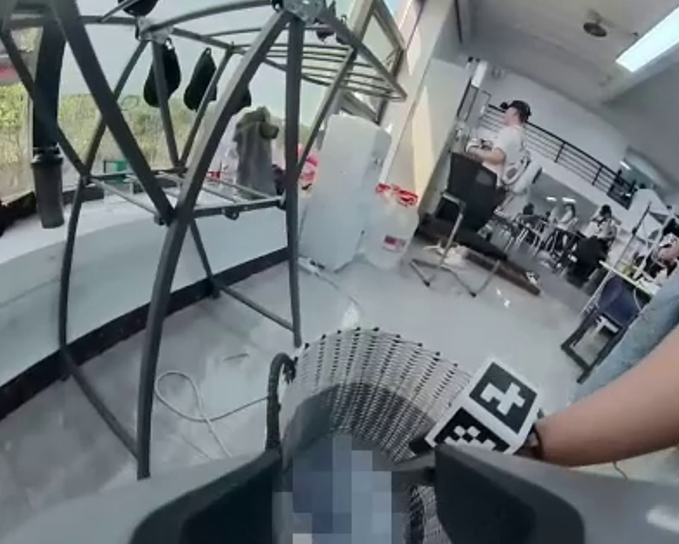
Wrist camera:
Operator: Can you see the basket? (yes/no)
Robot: yes
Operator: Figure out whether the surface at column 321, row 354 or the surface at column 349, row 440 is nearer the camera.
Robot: the surface at column 321, row 354
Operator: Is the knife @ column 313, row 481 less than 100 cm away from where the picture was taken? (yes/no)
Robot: I can't tell, because I don't see any knife.
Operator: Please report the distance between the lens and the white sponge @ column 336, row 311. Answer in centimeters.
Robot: This image doesn't seem to have a white sponge in it.
